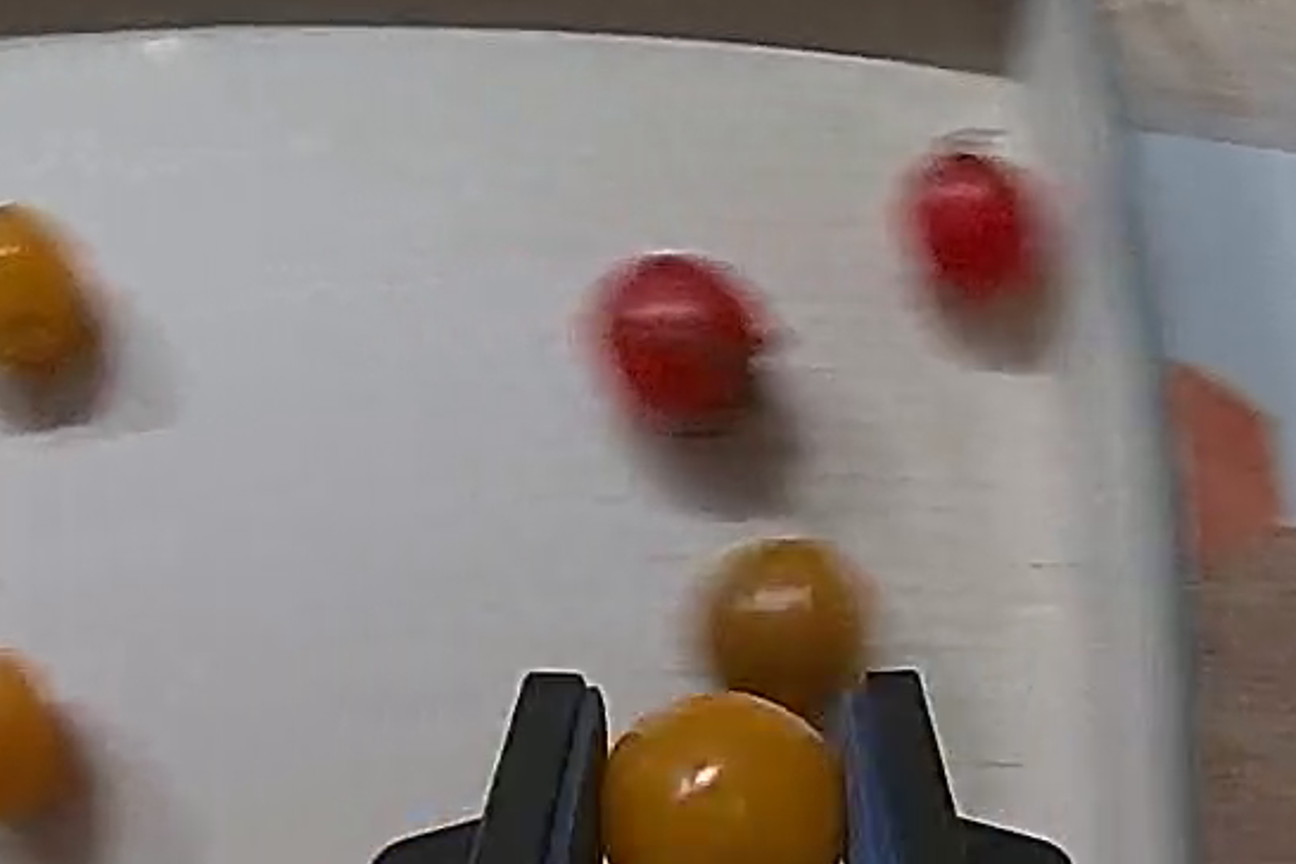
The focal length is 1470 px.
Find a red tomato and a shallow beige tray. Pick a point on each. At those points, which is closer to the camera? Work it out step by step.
Red tomato: at (677, 331), depth ≈ 18.3 cm
Shallow beige tray: at (359, 74), depth ≈ 21.2 cm
Depths: 18.3 < 21.2
Closer to the camera: red tomato
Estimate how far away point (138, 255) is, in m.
0.197
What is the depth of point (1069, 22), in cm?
20.3
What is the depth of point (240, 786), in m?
0.173
